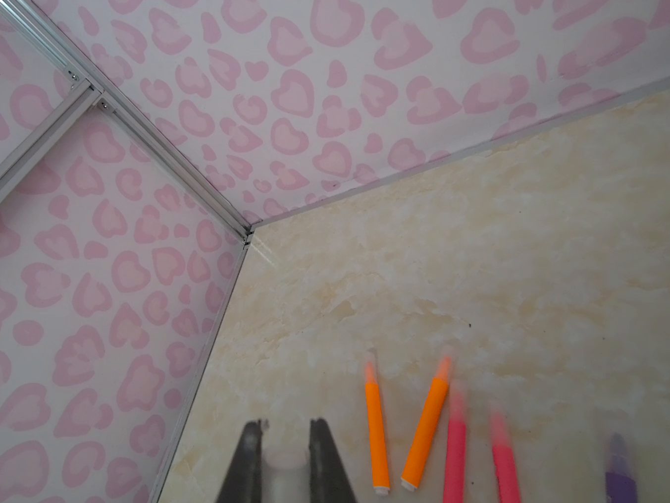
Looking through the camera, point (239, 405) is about 47.7 centimeters away.
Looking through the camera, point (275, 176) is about 66.3 centimeters away.
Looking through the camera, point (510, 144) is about 49.9 centimeters away.
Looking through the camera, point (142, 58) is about 50.8 centimeters away.
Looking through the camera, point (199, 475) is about 44.2 centimeters away.
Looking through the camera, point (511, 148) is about 49.1 centimeters away.
